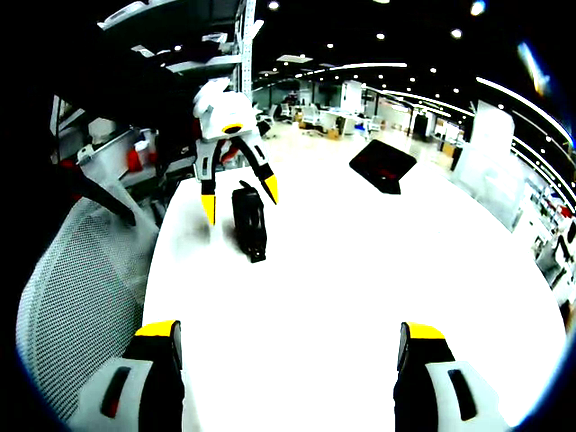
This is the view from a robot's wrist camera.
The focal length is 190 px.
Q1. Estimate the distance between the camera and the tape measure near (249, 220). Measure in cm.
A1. 27.3 cm

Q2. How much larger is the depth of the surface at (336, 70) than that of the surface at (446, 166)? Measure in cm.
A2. 105.1 cm

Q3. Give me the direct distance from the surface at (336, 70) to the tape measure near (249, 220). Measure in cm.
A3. 666.5 cm

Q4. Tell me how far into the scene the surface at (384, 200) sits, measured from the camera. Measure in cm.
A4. 44.2 cm

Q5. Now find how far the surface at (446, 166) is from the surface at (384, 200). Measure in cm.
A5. 483.2 cm

